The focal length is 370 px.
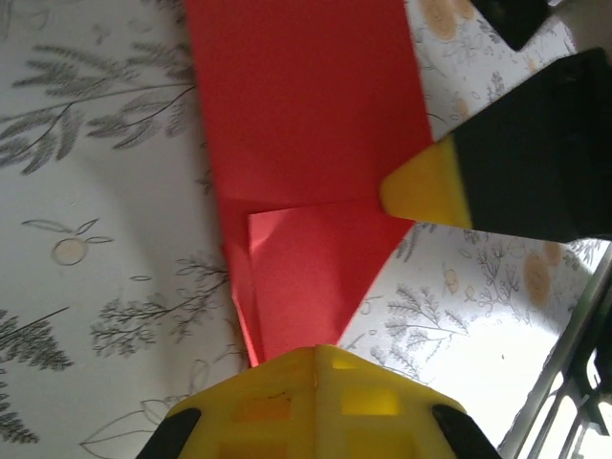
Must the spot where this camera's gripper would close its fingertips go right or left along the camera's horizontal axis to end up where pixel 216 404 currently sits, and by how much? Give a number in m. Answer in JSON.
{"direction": "left", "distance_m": 0.018}

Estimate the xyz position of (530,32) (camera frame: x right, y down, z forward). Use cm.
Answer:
(9.3, -8.3, 15.5)

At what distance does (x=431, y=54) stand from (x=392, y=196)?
135 millimetres

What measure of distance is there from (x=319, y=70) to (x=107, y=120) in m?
0.090

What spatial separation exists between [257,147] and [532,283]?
0.763ft

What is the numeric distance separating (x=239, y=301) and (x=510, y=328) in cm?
19.6

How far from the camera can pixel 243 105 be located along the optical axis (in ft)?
0.478

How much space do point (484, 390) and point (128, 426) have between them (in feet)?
0.637

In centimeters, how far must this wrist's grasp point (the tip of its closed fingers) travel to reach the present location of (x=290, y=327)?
5.2

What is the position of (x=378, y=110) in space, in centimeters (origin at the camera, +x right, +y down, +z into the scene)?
(3.2, -5.6, 17.5)

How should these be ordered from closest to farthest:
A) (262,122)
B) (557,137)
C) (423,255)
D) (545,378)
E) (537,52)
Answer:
(557,137) → (262,122) → (423,255) → (545,378) → (537,52)

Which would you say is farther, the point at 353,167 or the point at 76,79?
the point at 353,167

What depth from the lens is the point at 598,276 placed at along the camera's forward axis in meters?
0.346

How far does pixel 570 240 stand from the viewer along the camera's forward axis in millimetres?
124

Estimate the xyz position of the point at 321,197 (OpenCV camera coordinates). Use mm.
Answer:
(5, -14, 156)

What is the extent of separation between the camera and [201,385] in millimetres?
125

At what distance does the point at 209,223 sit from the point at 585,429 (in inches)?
13.12

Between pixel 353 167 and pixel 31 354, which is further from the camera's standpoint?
pixel 353 167

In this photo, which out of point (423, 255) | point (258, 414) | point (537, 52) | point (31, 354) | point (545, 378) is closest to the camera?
point (258, 414)

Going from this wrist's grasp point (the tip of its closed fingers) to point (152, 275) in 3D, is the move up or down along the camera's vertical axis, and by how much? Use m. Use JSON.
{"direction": "up", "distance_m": 0.019}

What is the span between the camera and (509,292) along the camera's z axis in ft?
0.819

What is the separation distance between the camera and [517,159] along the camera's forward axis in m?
0.125

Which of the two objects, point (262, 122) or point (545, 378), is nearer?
point (262, 122)

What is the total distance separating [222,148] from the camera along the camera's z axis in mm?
140

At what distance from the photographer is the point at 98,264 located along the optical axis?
0.370ft

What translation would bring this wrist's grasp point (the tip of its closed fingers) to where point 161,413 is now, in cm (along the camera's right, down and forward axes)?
(-4.9, 2.4, 2.3)

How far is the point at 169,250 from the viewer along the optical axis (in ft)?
0.413
